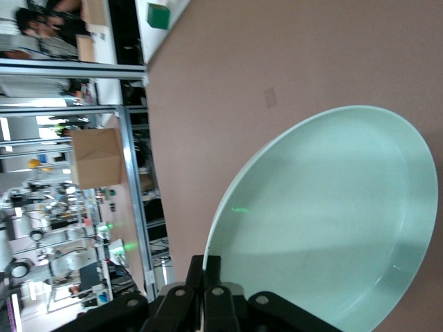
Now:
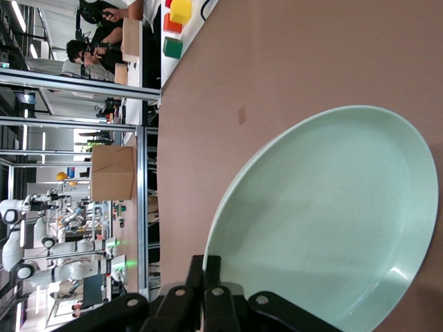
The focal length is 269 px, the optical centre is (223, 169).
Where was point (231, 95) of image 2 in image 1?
[252, 74]
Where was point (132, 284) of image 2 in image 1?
[135, 267]
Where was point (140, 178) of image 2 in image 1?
[128, 159]
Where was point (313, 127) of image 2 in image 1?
moved
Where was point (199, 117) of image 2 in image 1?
[207, 98]
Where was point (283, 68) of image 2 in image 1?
[331, 42]
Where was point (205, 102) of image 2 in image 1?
[213, 81]
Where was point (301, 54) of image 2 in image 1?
[359, 25]
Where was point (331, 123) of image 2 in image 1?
moved
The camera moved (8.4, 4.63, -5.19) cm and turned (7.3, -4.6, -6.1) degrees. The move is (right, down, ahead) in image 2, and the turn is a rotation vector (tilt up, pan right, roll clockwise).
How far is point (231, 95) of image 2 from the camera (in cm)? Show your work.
In image 1: (252, 74)
Lens distortion: small
Corrected for the turn = (252, 74) rotated by (-7.3, 4.6, 6.1) degrees = (281, 115)
Parallax in x = 281 - 231 = 50 px
Pixels from centre = 281 - 223 = 58 px
Depth = (focal length * move right - pixels from centre * move ahead) / parallax = (269 * 8.4 - 58 * (-5.19)) / 50 = (2259.6 - (-301.02)) / 50 = 2560.62 / 50 = 51.2 cm
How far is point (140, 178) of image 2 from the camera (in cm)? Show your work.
In image 1: (128, 159)
Lens distortion: small
Corrected for the turn = (128, 159) rotated by (-7.3, 4.6, 6.1) degrees = (151, 184)
Parallax in x = 151 - 140 = 11 px
Pixels from centre = 151 - 223 = -72 px
Depth = (focal length * move right - pixels from centre * move ahead) / parallax = (269 * 8.4 - (-72) * (-5.19)) / 11 = (2259.6 - 373.68) / 11 = 1885.92 / 11 = 171.4 cm
